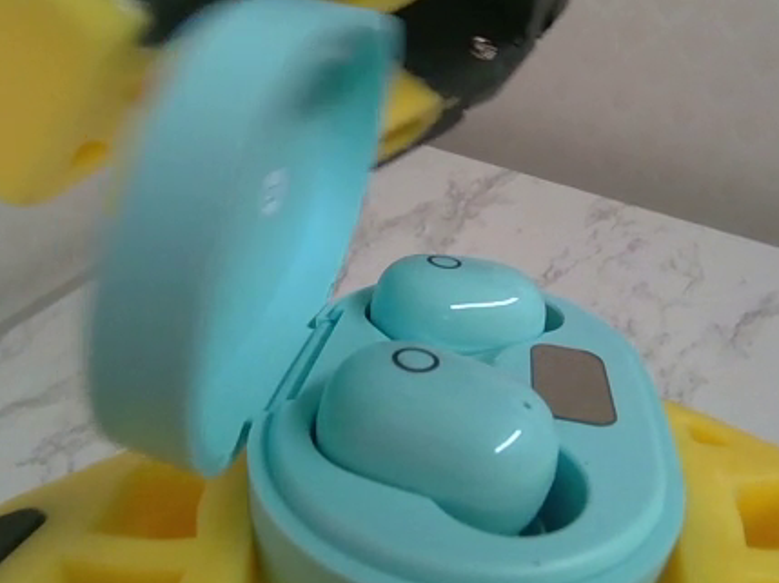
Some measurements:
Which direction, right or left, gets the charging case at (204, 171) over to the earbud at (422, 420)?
right

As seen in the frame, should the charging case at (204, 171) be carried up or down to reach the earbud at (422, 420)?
down

